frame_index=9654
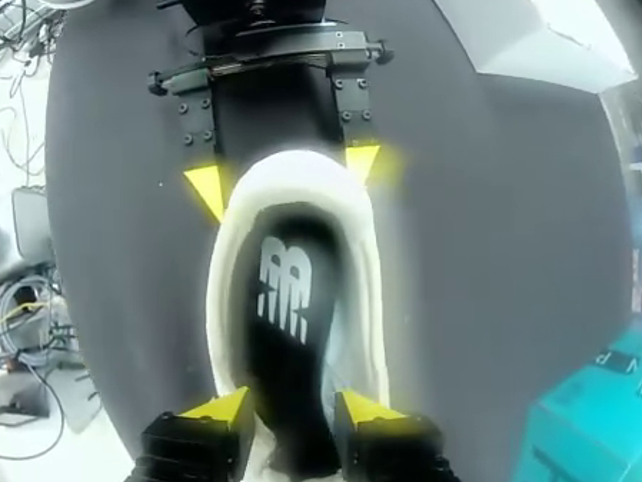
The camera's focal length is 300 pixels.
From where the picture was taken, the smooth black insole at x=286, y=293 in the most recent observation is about 15.8 cm away.
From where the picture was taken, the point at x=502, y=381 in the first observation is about 23.0 cm away.
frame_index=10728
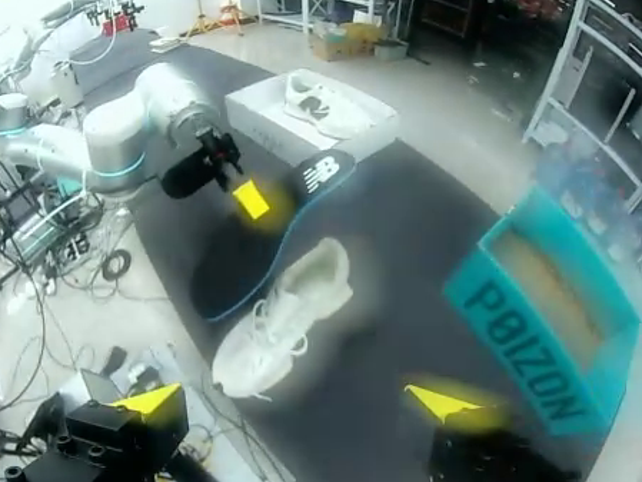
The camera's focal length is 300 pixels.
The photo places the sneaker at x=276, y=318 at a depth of 39.4 cm.
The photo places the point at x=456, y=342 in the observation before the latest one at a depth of 22.1 cm.
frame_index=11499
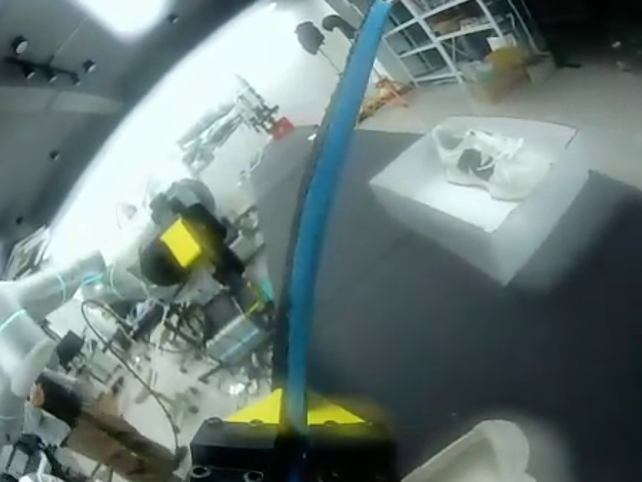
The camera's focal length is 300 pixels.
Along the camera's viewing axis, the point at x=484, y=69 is 226.7 cm out.
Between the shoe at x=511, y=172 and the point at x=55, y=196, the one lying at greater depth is the point at x=55, y=196.
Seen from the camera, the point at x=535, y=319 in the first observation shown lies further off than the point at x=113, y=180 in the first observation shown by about 5.4 cm.
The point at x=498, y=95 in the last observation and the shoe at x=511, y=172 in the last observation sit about 283.2 cm from each other.
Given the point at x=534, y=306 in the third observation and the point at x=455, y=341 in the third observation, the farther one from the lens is the point at x=455, y=341 in the third observation.
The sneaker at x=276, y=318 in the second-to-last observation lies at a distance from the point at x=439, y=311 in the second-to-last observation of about 30.7 cm.
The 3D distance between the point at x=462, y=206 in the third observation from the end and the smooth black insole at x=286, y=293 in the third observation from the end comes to 15.7 cm.
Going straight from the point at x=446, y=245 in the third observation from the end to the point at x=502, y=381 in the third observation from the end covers 15.1 cm.
